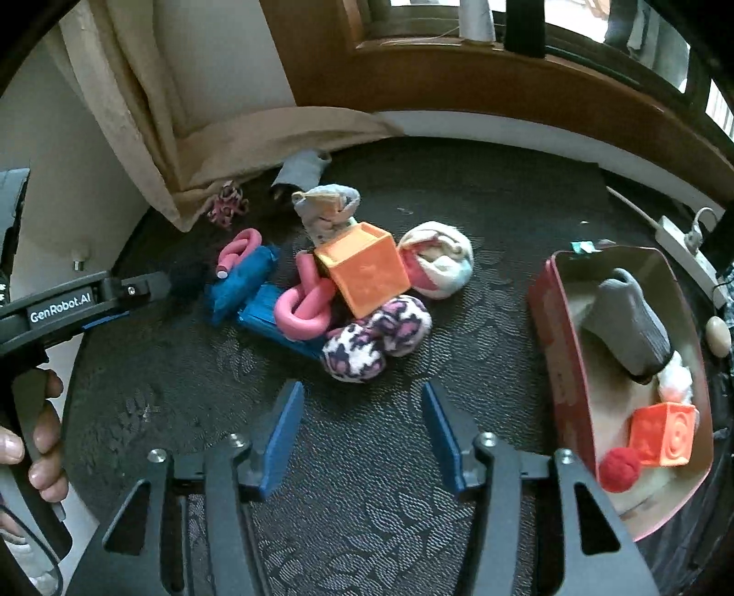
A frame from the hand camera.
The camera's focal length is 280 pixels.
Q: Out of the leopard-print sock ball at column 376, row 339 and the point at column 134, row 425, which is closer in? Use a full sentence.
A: Looking at the leopard-print sock ball at column 376, row 339 and the point at column 134, row 425, what sits nearer the lens is the leopard-print sock ball at column 376, row 339.
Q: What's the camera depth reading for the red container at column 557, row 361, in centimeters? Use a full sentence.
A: The camera is separated from the red container at column 557, row 361 by 17.7 cm.
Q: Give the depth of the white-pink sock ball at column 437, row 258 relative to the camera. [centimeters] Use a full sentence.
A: The distance between the lens and the white-pink sock ball at column 437, row 258 is 22.4 cm.
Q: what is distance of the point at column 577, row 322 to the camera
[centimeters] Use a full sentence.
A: From the viewpoint of this photo, the point at column 577, row 322 is 20.7 cm away.
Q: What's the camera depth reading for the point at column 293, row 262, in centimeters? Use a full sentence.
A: Relative to the camera, the point at column 293, row 262 sits at a depth of 29.9 cm.
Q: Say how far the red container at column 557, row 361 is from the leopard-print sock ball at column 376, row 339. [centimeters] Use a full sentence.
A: The distance from the red container at column 557, row 361 to the leopard-print sock ball at column 376, row 339 is 14.4 cm.
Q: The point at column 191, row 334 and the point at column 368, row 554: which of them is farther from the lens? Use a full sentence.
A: Ranking the point at column 191, row 334 and the point at column 368, row 554 by depth, the farther comes out as the point at column 191, row 334.
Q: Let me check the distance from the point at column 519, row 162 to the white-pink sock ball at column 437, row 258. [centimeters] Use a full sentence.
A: The distance separating the point at column 519, row 162 and the white-pink sock ball at column 437, row 258 is roughly 25.6 cm.
